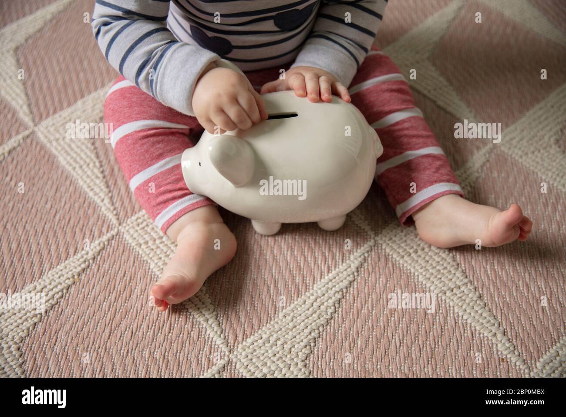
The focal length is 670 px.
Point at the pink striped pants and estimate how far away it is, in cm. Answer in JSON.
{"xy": [175, 130], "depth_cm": 69.8}
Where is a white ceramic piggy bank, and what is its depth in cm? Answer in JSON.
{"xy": [288, 164], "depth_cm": 59.8}
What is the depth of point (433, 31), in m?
0.859
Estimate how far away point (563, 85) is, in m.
0.803
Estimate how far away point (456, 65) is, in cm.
82.7
